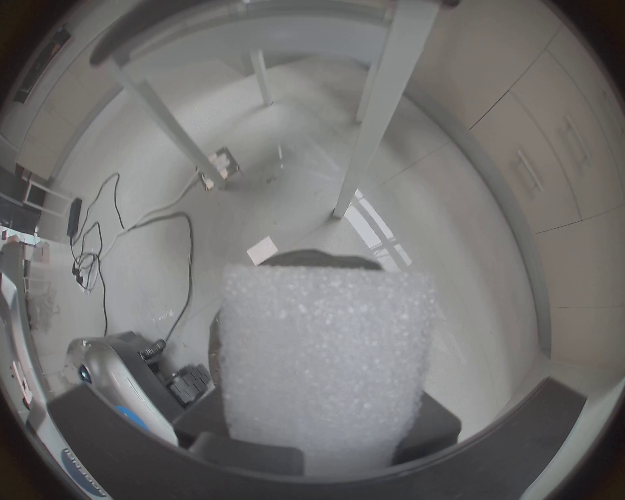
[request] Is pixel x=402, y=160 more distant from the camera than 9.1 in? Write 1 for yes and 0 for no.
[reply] 1
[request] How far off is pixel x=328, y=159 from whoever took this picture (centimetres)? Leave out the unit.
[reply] 44.0
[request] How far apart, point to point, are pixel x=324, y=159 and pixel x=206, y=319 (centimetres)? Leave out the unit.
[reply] 53.8
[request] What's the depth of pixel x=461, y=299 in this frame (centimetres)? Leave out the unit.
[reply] 39.5
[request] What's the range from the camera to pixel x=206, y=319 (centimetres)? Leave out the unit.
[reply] 37.8
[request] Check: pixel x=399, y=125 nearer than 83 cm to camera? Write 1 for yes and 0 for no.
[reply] 1
